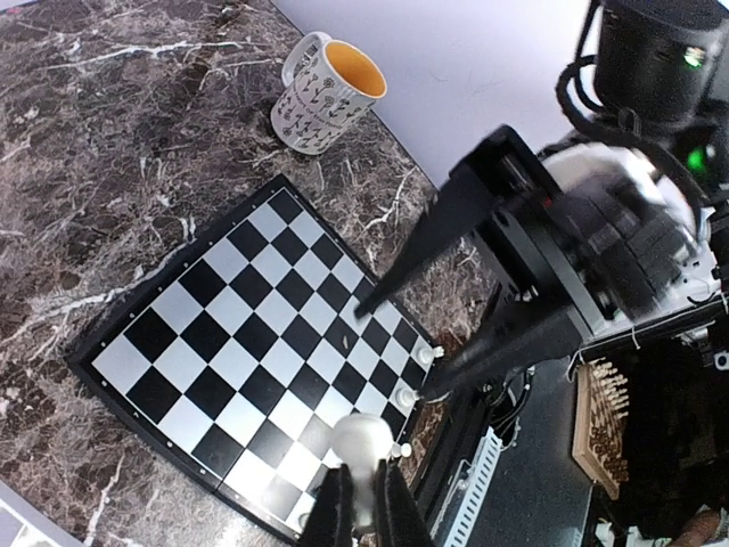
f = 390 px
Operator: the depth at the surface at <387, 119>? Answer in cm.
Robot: 67 cm
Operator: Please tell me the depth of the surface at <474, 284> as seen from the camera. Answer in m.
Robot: 0.59 m
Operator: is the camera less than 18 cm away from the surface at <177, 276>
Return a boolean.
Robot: false
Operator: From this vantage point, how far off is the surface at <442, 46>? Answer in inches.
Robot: 22 in
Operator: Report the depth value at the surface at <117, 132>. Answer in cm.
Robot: 31 cm
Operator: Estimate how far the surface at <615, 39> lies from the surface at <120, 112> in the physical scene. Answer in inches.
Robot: 16 in
